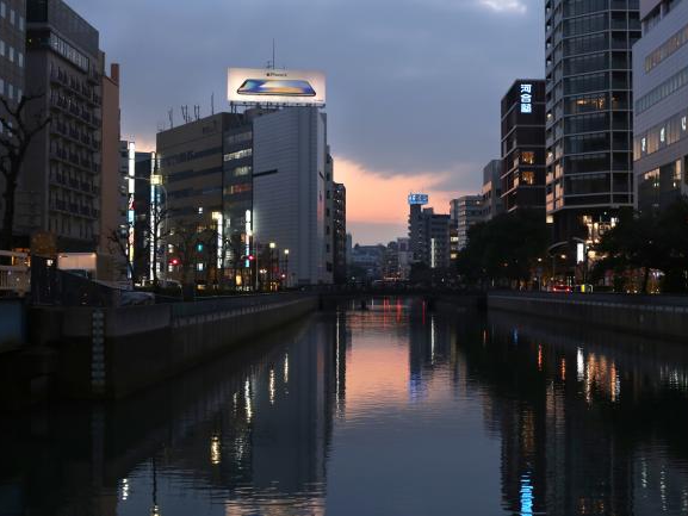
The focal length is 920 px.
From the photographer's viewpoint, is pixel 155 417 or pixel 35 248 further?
pixel 35 248

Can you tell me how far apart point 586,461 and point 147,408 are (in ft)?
53.2

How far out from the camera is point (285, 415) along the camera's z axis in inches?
1273

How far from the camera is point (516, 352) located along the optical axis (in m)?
63.2

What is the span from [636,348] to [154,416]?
4154 centimetres

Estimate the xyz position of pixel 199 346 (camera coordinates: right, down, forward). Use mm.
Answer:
(-7774, 4757, 49587)

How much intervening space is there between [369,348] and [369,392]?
28.3 metres

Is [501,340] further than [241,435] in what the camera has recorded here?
Yes

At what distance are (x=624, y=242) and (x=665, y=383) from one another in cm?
3713

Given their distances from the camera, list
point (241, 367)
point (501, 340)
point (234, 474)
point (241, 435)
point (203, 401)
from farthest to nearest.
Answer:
point (501, 340) → point (241, 367) → point (203, 401) → point (241, 435) → point (234, 474)

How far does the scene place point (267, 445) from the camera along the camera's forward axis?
85.2 ft

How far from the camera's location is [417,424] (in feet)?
97.6

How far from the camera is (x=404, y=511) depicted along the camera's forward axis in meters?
18.1

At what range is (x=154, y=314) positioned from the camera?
38.1m

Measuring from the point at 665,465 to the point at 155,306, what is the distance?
891 inches

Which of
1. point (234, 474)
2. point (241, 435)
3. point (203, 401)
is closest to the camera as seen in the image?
point (234, 474)

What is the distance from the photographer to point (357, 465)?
22904mm

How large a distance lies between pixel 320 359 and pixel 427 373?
37.8 ft

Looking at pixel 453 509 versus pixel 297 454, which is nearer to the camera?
pixel 453 509

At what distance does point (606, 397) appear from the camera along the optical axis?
37.2 metres

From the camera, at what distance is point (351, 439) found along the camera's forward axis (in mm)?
27063

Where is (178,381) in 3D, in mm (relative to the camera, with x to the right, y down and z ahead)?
(-7440, 5570, 41330)

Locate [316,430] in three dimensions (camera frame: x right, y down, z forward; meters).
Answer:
(-0.85, 5.38, 28.57)
